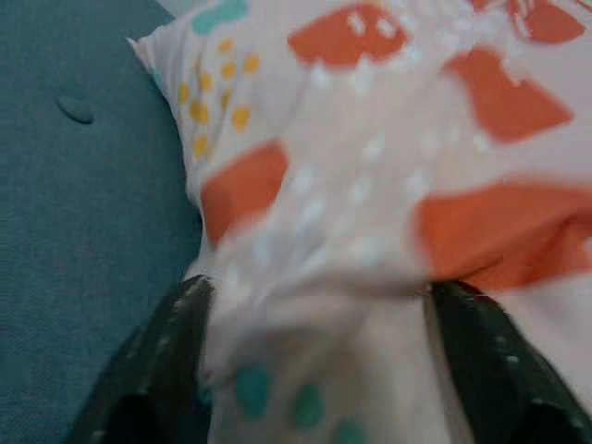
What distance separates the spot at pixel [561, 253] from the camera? 10.7 cm.
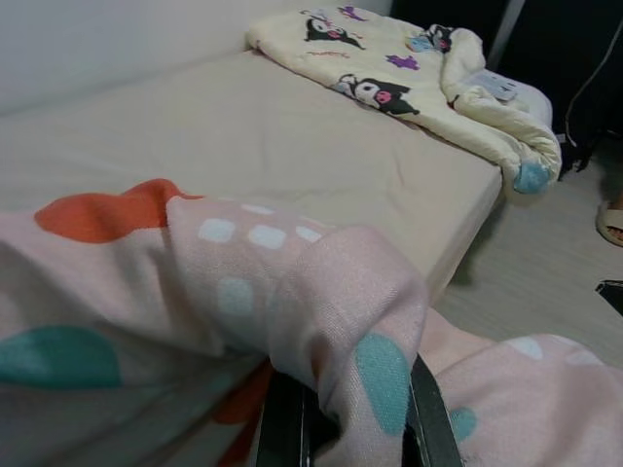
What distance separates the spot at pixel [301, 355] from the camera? 6.7 cm.
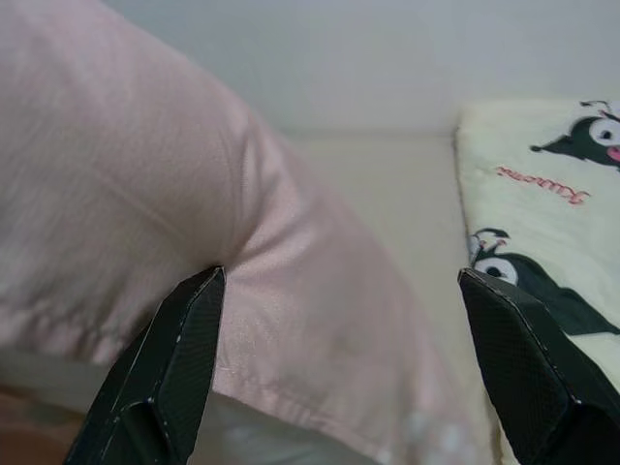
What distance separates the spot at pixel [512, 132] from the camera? 76.4 cm.
